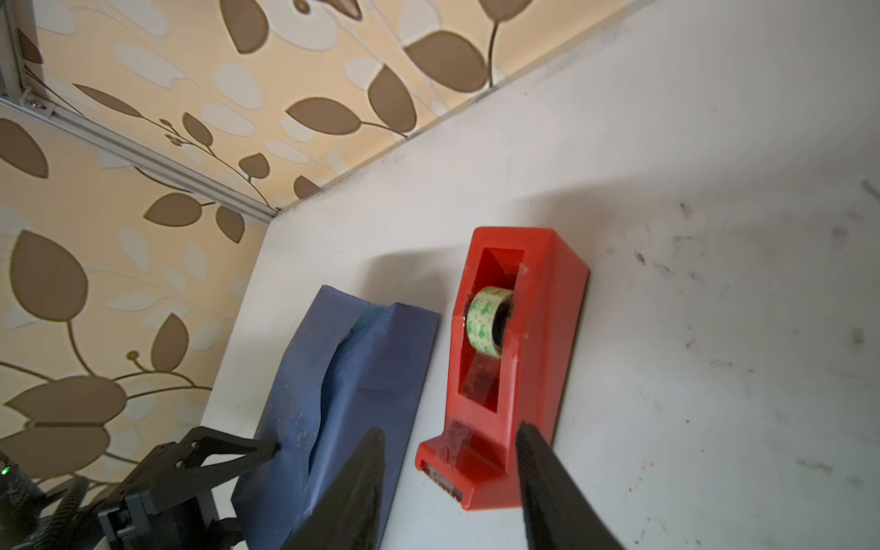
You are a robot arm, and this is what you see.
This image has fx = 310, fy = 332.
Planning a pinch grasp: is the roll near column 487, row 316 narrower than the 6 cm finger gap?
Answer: Yes
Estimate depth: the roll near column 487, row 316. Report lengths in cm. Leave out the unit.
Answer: 17.2
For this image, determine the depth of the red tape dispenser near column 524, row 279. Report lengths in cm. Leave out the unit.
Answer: 17.4
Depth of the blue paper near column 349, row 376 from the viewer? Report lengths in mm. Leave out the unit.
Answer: 232
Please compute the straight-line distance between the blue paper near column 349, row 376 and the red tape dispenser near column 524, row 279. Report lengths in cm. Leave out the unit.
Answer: 14.8
